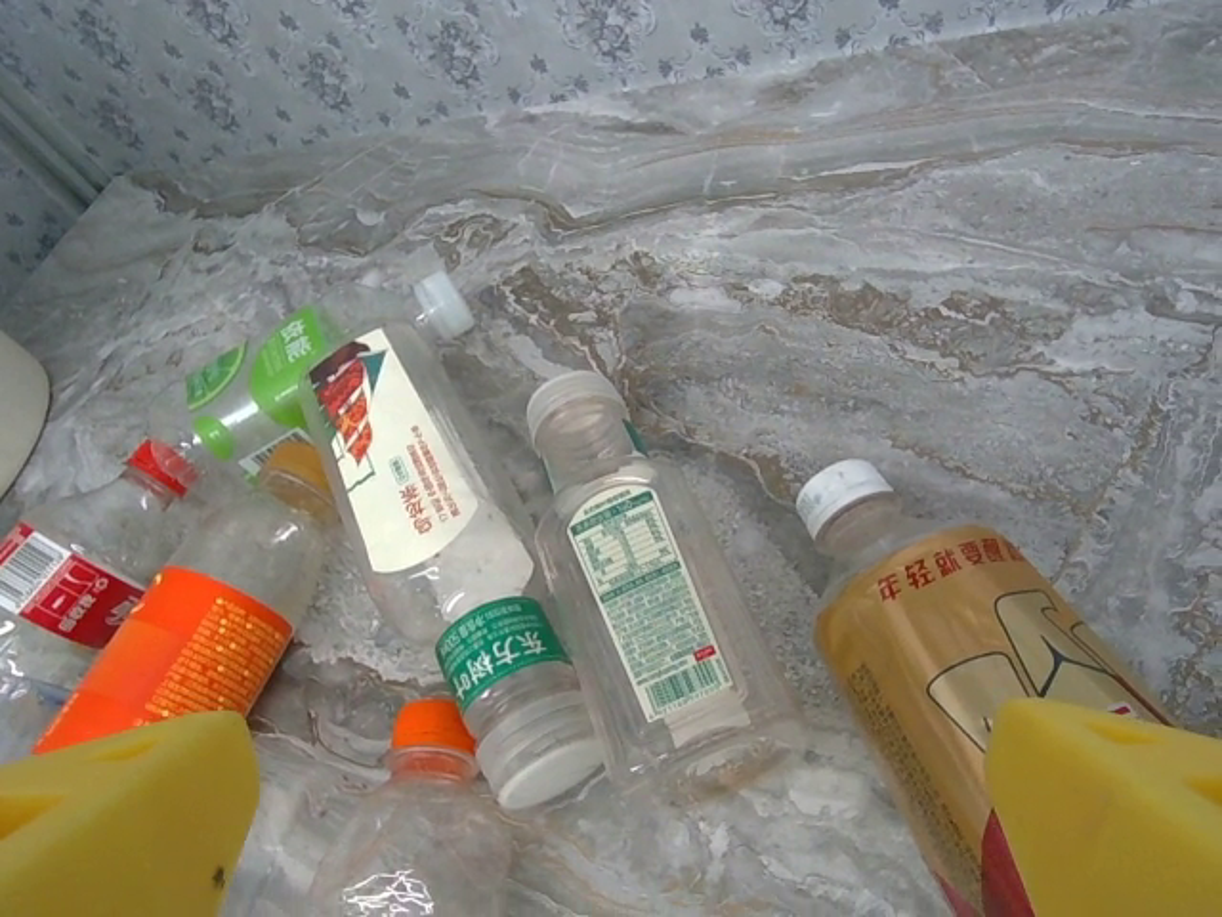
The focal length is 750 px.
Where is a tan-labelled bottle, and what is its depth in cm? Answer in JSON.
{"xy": [955, 660], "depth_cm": 18.2}
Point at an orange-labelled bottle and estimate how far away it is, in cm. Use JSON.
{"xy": [168, 646], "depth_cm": 27.0}
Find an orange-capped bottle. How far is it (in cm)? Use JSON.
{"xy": [430, 833], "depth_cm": 22.2}
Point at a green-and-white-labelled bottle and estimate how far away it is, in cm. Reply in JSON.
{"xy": [659, 604], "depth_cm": 22.1}
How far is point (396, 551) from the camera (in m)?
0.257
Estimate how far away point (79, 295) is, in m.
0.570
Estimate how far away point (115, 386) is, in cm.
48.2
